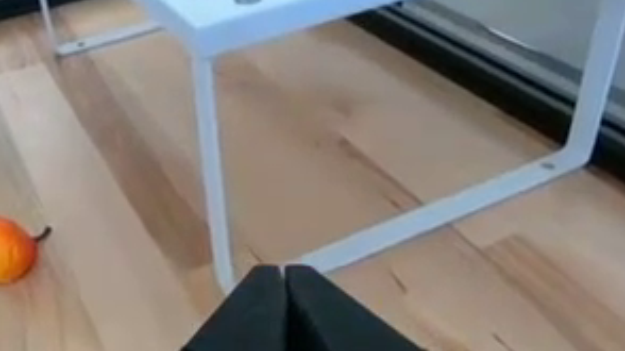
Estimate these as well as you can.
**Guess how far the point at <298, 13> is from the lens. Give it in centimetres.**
24.3 cm.

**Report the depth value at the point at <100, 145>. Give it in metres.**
Depth: 0.415 m.

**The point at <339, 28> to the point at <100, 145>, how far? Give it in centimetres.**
Best guess: 21.8 cm.

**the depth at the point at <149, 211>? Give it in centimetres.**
I'd say 36.3 cm.

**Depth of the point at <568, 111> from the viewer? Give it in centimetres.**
Roughly 40.7 cm from the viewpoint.

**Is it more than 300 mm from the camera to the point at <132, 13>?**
Yes.

